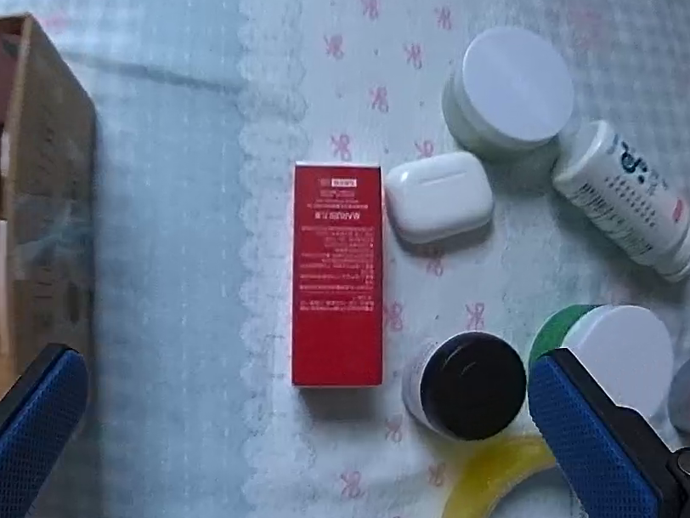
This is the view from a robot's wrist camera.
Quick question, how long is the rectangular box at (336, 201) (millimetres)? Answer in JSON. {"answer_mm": 101}
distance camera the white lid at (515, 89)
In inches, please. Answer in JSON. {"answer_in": 10.3}
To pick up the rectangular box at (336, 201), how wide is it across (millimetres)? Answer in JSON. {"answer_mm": 40}
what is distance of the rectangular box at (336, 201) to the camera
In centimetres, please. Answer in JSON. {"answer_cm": 23.9}
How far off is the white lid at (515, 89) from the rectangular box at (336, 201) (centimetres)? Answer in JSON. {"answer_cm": 11.7}
